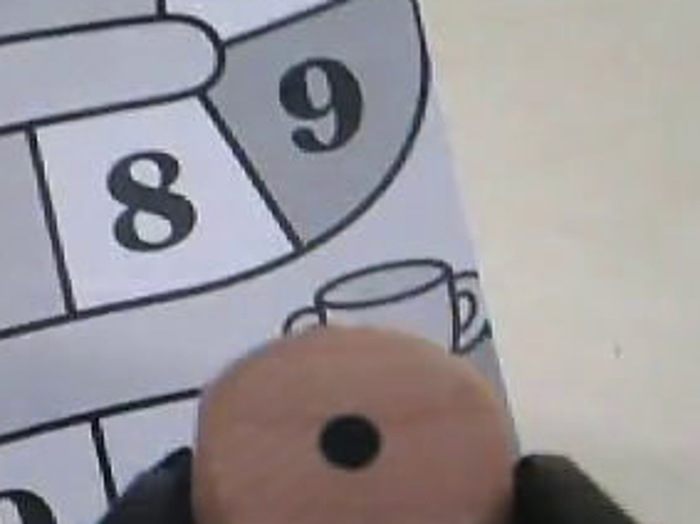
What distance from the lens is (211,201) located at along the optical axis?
0.921ft

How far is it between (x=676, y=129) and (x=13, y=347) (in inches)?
6.46

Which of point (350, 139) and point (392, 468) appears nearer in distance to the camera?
point (392, 468)

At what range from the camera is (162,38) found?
0.923ft

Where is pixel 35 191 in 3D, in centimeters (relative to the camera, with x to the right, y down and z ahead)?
(-7.2, -1.6, 27.6)

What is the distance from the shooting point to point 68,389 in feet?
0.899

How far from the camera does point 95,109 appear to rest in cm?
27.8

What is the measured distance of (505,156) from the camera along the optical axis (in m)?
0.291

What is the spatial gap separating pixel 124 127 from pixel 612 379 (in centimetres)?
12.9

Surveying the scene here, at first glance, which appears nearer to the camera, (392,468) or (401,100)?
(392,468)

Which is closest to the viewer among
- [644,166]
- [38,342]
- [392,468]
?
[392,468]

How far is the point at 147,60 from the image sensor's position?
281 mm

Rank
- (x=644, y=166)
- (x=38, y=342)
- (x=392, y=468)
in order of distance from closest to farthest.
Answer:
1. (x=392, y=468)
2. (x=38, y=342)
3. (x=644, y=166)

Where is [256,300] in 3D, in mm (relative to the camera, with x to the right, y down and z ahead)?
(-22, 9, 281)

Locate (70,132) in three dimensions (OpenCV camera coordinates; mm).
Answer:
(-64, -30, 277)

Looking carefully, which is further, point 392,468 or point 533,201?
point 533,201

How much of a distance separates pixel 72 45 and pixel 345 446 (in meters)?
0.191

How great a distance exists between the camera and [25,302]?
10.78 inches

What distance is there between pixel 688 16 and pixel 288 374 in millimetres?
215

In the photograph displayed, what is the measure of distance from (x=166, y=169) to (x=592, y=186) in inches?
3.97

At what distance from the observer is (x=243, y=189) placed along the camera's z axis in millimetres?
282

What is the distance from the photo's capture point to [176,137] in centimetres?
28.1
